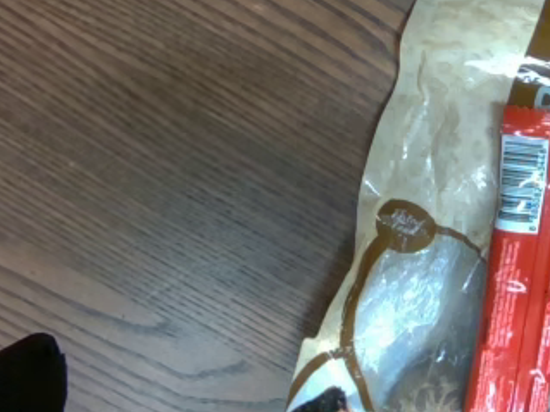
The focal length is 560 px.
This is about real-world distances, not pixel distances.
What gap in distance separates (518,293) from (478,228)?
27 mm

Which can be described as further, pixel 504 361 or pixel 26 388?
pixel 504 361

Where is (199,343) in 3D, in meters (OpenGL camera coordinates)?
(-0.032, -0.061, -0.259)

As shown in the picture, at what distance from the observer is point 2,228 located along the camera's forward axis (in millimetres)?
260

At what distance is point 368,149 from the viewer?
0.723ft

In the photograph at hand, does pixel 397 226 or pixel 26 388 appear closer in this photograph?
pixel 26 388

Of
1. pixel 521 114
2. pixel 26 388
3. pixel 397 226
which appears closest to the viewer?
pixel 26 388

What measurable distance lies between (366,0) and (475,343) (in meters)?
0.14

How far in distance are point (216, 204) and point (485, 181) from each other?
0.359 feet

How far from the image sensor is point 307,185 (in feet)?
0.75

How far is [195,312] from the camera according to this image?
0.838 ft

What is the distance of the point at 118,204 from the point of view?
0.25 meters

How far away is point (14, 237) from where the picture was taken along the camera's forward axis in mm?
260

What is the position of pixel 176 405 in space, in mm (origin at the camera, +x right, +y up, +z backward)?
(-44, -91, -271)

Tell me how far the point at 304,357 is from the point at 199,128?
4.04 inches

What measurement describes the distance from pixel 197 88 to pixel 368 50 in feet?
0.23

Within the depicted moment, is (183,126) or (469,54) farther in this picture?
(183,126)

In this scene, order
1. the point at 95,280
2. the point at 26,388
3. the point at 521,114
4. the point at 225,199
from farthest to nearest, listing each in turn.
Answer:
the point at 95,280 > the point at 225,199 > the point at 521,114 > the point at 26,388

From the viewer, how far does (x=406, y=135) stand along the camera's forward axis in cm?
20.5

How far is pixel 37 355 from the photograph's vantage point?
0.09 meters

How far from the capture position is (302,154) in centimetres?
22.6

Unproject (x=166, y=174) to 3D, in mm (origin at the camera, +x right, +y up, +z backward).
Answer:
(-44, 13, -239)

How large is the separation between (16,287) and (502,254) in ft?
0.69
